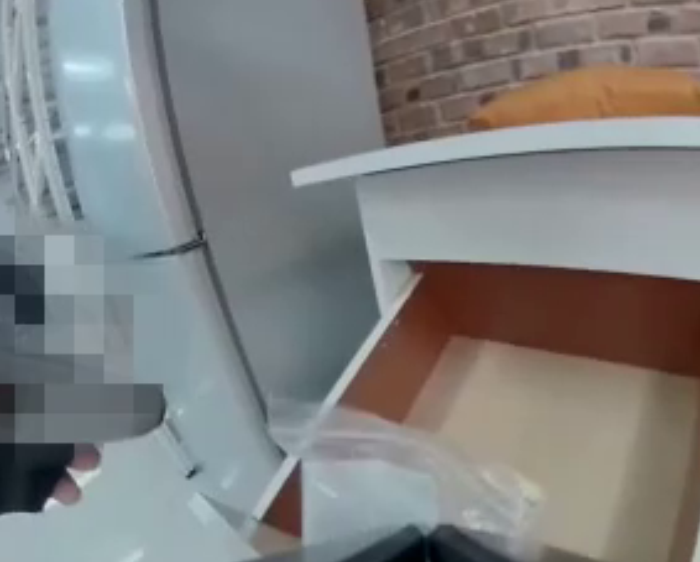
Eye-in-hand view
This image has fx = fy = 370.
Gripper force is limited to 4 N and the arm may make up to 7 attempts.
Question: Looking at this photo, what's the depth of point (597, 521)?
Answer: 21.2 cm

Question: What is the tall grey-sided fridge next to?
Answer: A white cabinet with an open drawer

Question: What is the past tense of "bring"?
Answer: Brought

Question: Does the camera see the orange cushion near (592, 100) from a shorter distance than point (325, 360)? True or false?
Answer: true

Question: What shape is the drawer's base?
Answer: Flat and rectangular

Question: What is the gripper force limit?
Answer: 4 N

Question: Who is nearer to the camera, point (434, 75) or point (409, 214)?
Answer: point (409, 214)

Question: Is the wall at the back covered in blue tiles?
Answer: No, the wall at the back is brown brick.

